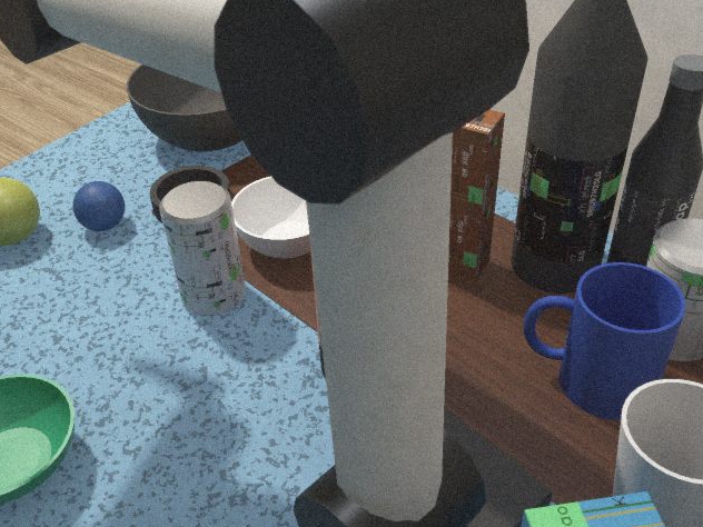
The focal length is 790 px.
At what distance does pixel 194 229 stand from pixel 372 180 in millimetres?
462

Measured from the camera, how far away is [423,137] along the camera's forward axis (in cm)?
26.2

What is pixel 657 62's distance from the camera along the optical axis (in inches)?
41.26

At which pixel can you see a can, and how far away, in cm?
(204, 247), 71.5 cm

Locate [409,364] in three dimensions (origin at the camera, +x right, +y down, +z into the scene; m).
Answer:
(0.025, 0.044, 0.342)

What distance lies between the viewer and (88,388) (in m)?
0.710

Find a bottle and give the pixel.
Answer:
(663, 165)

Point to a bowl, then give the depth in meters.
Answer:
(271, 219), 0.875 meters

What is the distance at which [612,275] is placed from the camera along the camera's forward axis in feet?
2.178

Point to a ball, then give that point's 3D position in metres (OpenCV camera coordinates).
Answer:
(98, 206), at (-0.276, -0.062, 0.847)

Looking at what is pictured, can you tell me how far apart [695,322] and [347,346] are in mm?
445

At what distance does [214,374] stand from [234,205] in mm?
199

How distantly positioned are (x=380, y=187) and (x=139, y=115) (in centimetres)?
73.7

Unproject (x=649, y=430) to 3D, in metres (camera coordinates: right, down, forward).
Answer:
(0.213, 0.120, 0.574)

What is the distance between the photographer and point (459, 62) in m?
0.256

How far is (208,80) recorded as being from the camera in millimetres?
331

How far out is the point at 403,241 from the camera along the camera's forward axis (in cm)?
29.8

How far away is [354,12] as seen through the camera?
233mm
